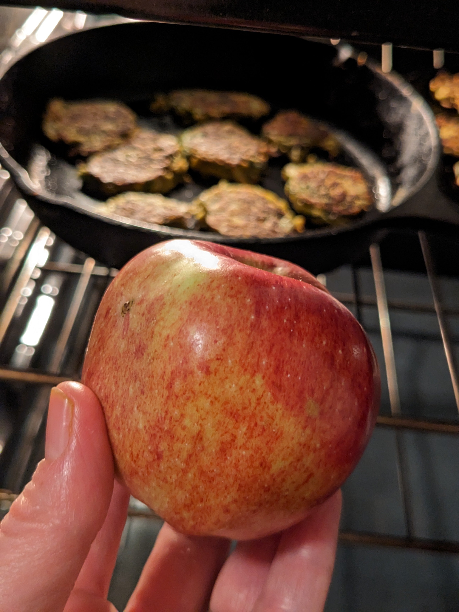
What gripper opening do I need for the apple at (229, 387)? A rough figure will do. Tell me briefly.
Answer: About 3in.
Let me know the depth of the apple at (229, 387). A rough figure will do. Answer in a sentence.
Answer: I'd estimate 7in.
Estimate depth: the zucchini apple fritter at (211, 104). A rough figure will do. Answer in a sentence.
Answer: It's about 14in away.
how far between the apple at (229, 387) and the zucchini apple fritter at (211, 104)
A rough figure will do. Tell me briefly.
Answer: roughly 10in
